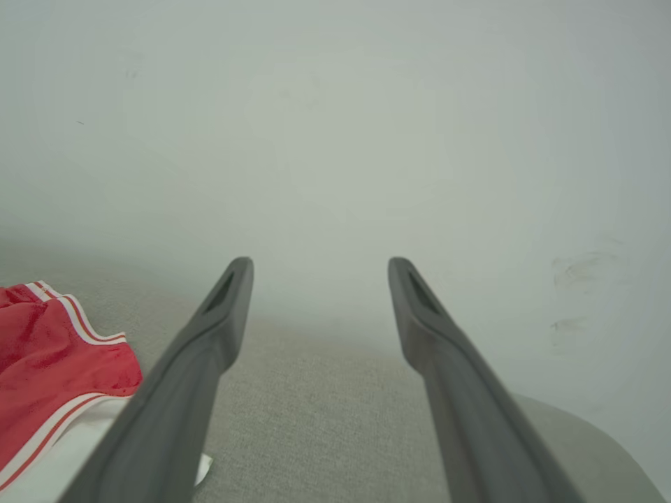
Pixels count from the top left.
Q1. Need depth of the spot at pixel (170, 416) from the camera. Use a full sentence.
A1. The distance from the camera to the spot at pixel (170, 416) is 61 mm.

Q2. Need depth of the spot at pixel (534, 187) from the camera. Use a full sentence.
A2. The distance from the camera to the spot at pixel (534, 187) is 482 mm.

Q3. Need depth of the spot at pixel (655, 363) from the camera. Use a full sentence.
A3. The distance from the camera to the spot at pixel (655, 363) is 542 mm.

